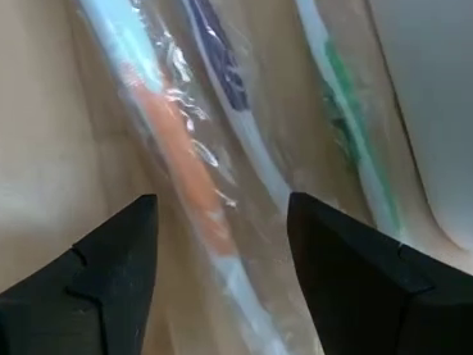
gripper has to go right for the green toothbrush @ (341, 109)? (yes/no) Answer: Yes.
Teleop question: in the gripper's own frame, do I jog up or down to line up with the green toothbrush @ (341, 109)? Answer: Up.
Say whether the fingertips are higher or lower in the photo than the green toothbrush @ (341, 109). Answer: Lower.
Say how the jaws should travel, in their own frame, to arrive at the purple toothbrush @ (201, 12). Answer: 1 cm to the left, then 5 cm up, then 4 cm forward.
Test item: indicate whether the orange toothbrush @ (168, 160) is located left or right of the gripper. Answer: Left.
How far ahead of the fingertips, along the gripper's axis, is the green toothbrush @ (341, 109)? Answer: 3 cm.
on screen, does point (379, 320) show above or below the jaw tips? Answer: Below.
